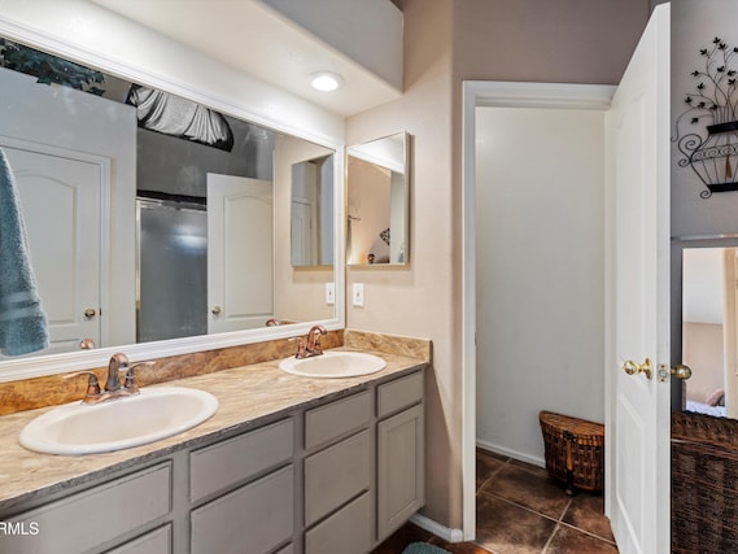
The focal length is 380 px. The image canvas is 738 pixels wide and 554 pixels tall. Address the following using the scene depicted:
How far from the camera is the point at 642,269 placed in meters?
1.38

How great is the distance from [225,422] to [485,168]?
236 centimetres

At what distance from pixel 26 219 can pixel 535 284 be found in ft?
8.36

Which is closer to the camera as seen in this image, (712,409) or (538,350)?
(712,409)

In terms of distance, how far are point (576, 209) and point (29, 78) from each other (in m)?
2.64

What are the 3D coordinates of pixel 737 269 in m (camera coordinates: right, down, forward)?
(1.62, -0.03, 1.71)

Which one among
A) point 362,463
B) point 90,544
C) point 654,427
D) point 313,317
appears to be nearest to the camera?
point 90,544

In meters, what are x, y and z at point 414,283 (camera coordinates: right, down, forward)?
(0.23, 0.03, 1.92)

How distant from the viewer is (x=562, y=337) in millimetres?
2433

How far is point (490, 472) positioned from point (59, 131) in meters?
2.72

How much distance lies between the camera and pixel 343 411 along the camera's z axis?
143 cm

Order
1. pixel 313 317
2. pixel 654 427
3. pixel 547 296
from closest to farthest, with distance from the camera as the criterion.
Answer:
1. pixel 654 427
2. pixel 313 317
3. pixel 547 296

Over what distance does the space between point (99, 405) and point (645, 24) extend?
8.83 feet

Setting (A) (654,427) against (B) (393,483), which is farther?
(B) (393,483)

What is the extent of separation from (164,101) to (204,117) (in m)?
0.17

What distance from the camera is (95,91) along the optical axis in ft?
4.24

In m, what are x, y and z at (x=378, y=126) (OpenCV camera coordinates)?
(0.05, -0.83, 2.10)

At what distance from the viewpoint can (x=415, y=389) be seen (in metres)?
1.80

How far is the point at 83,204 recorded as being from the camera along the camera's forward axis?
1261 mm

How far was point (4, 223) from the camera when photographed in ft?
2.16

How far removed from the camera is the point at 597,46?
5.91 ft

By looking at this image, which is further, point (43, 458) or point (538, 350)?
point (538, 350)

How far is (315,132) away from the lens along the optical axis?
2082 millimetres
